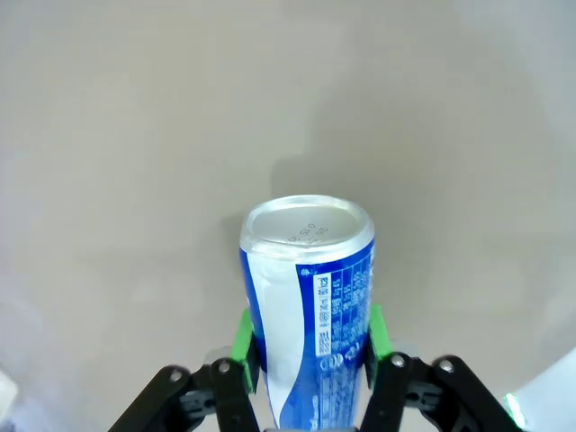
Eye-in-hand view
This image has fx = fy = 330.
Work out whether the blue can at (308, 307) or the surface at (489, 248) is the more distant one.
the surface at (489, 248)
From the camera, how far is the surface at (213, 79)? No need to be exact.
approximately 12 centimeters
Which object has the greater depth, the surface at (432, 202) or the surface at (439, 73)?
the surface at (432, 202)
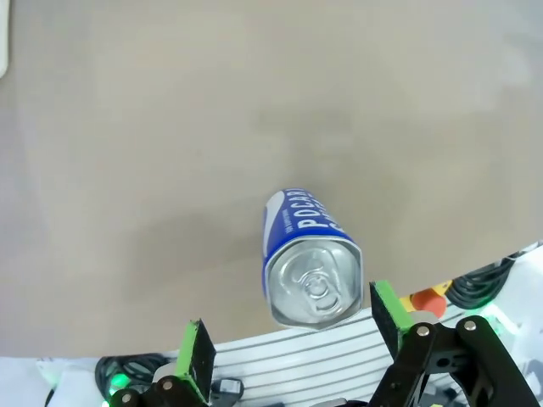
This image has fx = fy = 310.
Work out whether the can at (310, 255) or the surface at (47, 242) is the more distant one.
the surface at (47, 242)
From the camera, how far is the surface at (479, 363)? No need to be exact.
approximately 6 centimeters
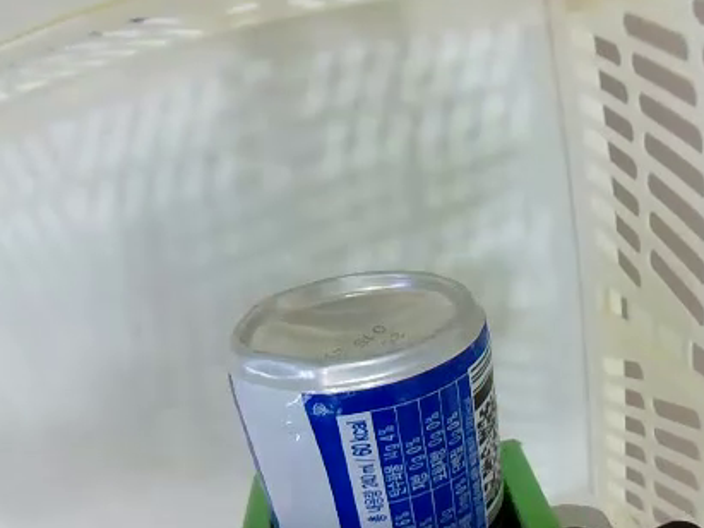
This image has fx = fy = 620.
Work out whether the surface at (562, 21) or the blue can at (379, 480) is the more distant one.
the surface at (562, 21)
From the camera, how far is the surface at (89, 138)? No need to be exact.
approximately 20 centimeters
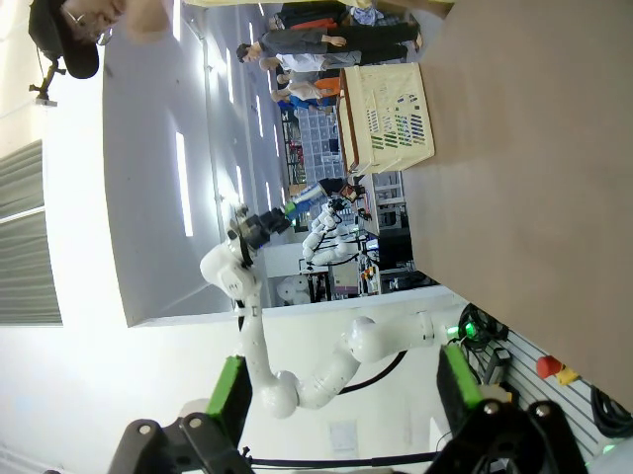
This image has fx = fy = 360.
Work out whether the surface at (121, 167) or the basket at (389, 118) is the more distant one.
the surface at (121, 167)
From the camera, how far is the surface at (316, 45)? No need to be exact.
approximately 305 centimeters
